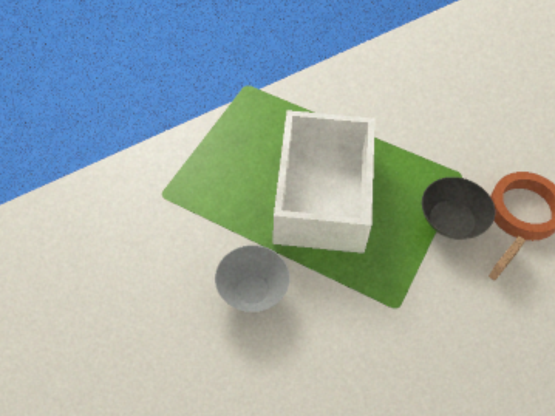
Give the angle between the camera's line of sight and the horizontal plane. 57°
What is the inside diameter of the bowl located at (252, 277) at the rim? 9 centimetres
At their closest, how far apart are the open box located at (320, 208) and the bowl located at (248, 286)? 3 centimetres
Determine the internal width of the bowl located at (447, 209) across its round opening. 10 centimetres
